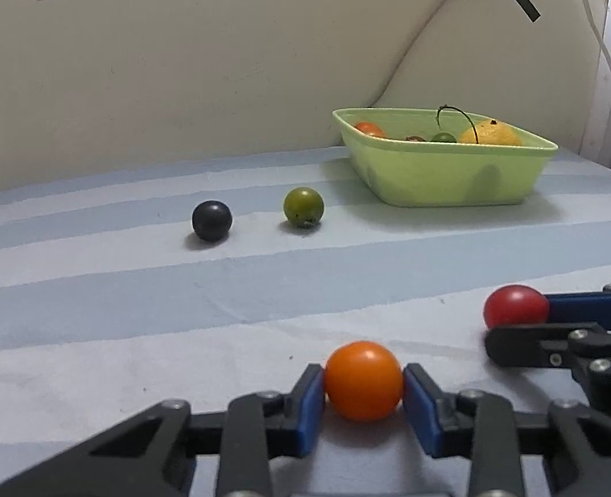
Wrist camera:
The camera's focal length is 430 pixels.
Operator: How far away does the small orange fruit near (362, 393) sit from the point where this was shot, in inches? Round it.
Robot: 5 inches
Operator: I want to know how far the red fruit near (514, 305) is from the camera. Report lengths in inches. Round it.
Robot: 7 inches
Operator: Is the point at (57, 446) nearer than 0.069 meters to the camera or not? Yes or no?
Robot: no
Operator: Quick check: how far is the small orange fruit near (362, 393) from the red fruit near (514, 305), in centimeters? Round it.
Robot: 8 centimeters
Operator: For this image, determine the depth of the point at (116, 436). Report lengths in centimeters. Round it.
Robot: 8 centimeters
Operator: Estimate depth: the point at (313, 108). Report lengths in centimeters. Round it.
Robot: 47 centimeters
